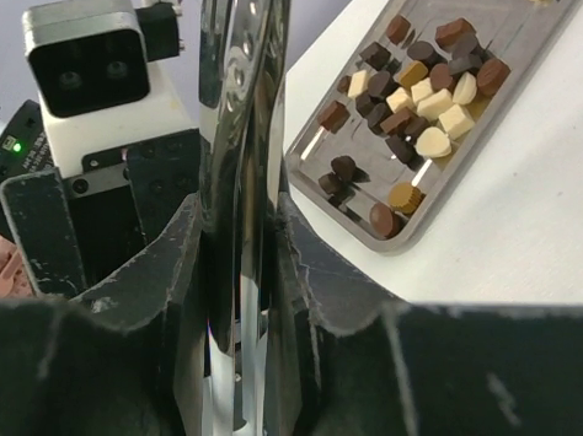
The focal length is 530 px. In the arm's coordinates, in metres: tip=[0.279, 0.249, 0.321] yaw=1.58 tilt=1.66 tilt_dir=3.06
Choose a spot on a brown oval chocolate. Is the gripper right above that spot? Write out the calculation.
Brown oval chocolate: at (384, 220)
Going straight down, the gripper lands: right of the image
Error right in the image ≈ -0.123 m
Error up in the image ≈ 0.223 m
Image right, in the arm's axes = (cos(yaw), sin(yaw)) = (cos(1.58), sin(1.58)) = (-0.009, 1.000)
Image up, in the arm's axes = (-sin(yaw), cos(yaw)) = (-1.000, -0.009)
Move = error right × image right + error up × image up = -0.123 × (-0.009, 1.000) + 0.223 × (-1.000, -0.009) = (-0.222, -0.125) m
Target = tip + move = (0.279, 0.249) + (-0.222, -0.125) = (0.057, 0.124) m
Distance to move = √((-0.222)² + (-0.125)²) = 0.255 m
Lined up (within 0.02 m)? 0.255 ≥ 0.02, so no
